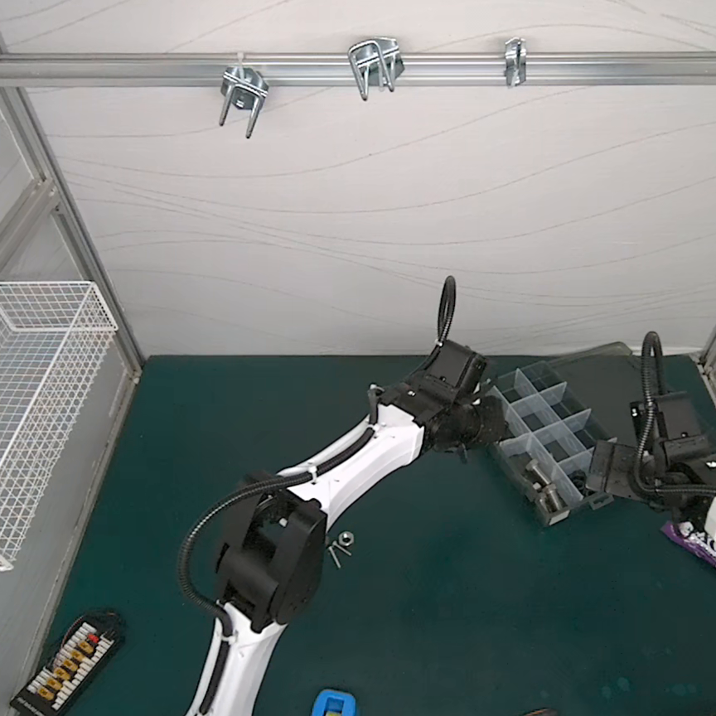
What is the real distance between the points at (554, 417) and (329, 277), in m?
0.487
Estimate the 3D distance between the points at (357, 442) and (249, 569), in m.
0.162
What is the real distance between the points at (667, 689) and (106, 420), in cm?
107.6
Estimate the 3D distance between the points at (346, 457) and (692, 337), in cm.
94.7
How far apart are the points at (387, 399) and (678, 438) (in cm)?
32.1
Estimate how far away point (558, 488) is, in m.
1.021
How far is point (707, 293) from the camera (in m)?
1.165
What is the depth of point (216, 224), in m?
1.039
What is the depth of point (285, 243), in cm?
106.4
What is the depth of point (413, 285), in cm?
114.8
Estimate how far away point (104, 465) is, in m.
1.136
